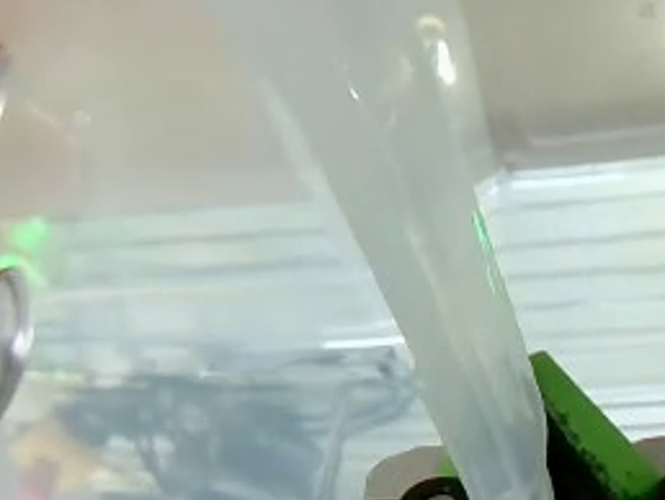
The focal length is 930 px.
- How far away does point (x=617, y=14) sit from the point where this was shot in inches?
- 13.2 inches
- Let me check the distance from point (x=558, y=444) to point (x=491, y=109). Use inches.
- 10.8 inches
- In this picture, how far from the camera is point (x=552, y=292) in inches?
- 17.6 inches
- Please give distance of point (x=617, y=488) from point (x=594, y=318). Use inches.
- 14.0 inches
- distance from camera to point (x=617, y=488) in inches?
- 4.3 inches
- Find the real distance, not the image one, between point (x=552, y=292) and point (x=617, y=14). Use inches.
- 6.2 inches
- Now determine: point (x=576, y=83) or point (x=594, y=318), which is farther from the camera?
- point (x=594, y=318)
